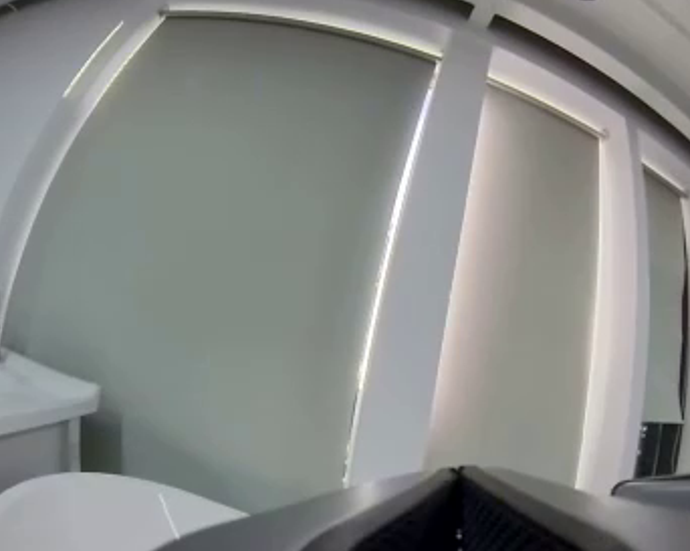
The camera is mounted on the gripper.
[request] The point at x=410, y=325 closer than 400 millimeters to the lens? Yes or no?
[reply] no
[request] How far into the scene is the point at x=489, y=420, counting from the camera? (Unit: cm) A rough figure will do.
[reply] Roughly 92 centimeters from the viewpoint.
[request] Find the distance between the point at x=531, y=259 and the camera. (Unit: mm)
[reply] It's 1080 millimeters away.
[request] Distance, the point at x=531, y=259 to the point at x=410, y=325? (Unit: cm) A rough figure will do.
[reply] I get 64 centimeters.
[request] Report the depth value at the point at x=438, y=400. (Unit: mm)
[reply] Roughly 950 millimeters.
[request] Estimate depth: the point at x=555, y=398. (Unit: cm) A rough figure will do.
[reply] Around 93 centimeters.
